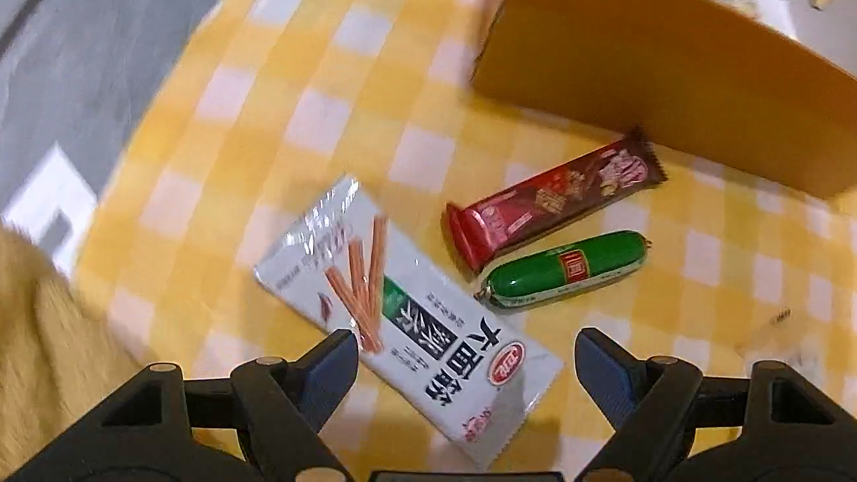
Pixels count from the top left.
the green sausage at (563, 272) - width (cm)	2.3
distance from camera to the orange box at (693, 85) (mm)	218
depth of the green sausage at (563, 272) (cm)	22.1
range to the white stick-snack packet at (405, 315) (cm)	21.0
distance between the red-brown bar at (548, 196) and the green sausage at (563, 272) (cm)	4.0
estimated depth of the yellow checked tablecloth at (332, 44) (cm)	25.1
